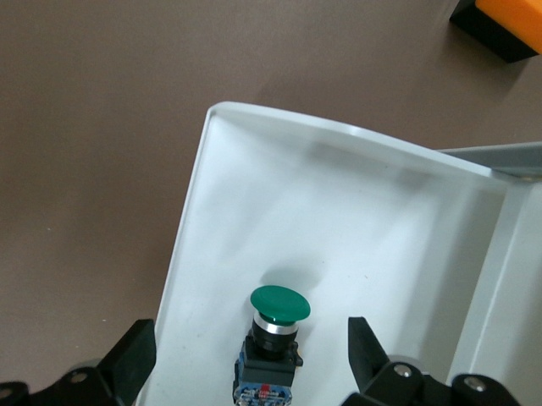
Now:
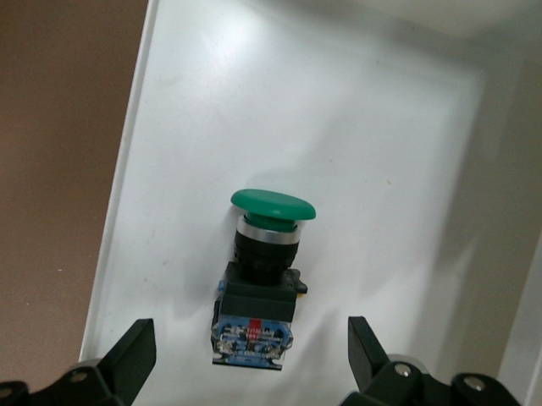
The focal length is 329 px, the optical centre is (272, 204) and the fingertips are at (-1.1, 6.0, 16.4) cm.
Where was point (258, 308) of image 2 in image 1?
[267, 377]
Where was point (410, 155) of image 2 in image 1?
[382, 256]
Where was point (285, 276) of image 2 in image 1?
[287, 351]
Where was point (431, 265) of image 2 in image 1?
[398, 335]
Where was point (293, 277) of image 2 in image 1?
[293, 349]
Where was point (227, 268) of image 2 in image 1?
[245, 341]
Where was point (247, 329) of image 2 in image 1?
[260, 391]
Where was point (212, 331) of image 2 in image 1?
[234, 391]
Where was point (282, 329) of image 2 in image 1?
[284, 391]
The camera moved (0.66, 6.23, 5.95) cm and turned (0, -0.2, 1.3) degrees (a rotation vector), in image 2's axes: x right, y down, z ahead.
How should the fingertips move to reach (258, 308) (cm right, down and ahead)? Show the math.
In image 1: (267, 377)
Lens distortion: small
Corrected for the turn = (267, 377) rotated by (0, 0.2, -1.3) degrees = (272, 377)
Shift in y = 377 - 308 = 69 px
Pixels from centre = 377 - 204 = 173 px
Depth = (focal length · move down - pixels from centre · move ahead) / shift = (329 · 6.23 - 173 · 5.95) / 69 = (2049.67 - 1029.35) / 69 = 1020.32 / 69 = 14.8 cm
Right of the camera = (x - centre x) · depth / focal length = (258 - 272) · 14.8 / 329 = -0.6 cm
Down from the camera = (y - centre y) · depth / focal length = (308 - 204) · 14.8 / 329 = 4.7 cm
Offset = (right, down, depth) - fingertips = (-0.6, 4.7, 14.8) - (-1.1, 6.0, 16.4) = (0.5, -1.3, -1.6) cm
Is that point where the fingertips would close? maybe
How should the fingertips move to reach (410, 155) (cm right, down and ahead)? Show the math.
In image 1: (382, 256)
Lens distortion: small
Corrected for the turn = (382, 256) rotated by (0, 0.2, -1.3) degrees = (384, 254)
Shift in y = 254 - 155 = 99 px
Pixels from centre = 254 - 204 = 50 px
Depth = (focal length · move down - pixels from centre · move ahead) / shift = (329 · 6.23 - 50 · 5.95) / 99 = (2049.67 - 297.5) / 99 = 1752.17 / 99 = 17.7 cm
Right of the camera = (x - centre x) · depth / focal length = (410 - 272) · 17.7 / 329 = 7.4 cm
Down from the camera = (y - centre y) · depth / focal length = (155 - 204) · 17.7 / 329 = -2.6 cm
Offset = (right, down, depth) - fingertips = (7.4, -2.6, 17.7) - (-1.1, 6.0, 16.4) = (8.5, -8.6, 1.3) cm
Is that point where the fingertips would close? no
